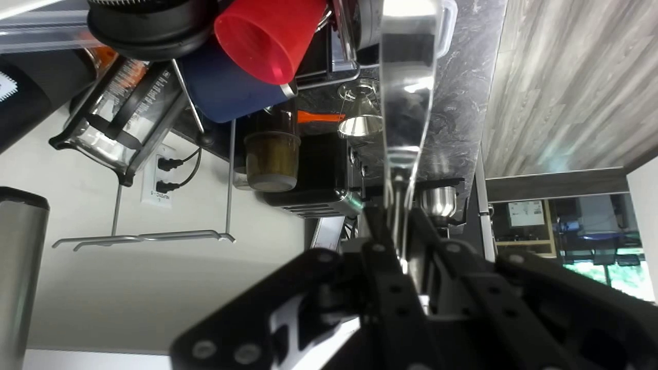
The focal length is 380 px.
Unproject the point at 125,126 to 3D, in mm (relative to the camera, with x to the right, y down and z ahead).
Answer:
(-207, -62, 384)

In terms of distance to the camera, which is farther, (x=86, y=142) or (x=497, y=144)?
(x=497, y=144)

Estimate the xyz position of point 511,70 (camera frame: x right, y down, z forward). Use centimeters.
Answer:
(117.1, -74.6, 242.3)

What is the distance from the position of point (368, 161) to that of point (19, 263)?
0.999 metres

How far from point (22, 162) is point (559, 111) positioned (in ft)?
11.240

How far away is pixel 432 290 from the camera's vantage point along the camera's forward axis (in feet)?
0.442

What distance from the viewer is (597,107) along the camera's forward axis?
2.954 meters

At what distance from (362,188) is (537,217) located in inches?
205.34

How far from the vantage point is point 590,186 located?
15.407ft

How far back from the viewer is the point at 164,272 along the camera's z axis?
0.683 m

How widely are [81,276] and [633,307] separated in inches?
24.44

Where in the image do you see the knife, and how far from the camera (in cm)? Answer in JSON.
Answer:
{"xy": [409, 77], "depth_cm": 13.9}

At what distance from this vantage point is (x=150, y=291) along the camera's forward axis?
2.133ft

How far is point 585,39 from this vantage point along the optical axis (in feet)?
6.926

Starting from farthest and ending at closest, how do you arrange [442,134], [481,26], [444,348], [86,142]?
1. [442,134]
2. [481,26]
3. [86,142]
4. [444,348]

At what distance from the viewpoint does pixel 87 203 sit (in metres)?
0.551

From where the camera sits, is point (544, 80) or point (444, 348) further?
point (544, 80)

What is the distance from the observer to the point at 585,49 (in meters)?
2.198
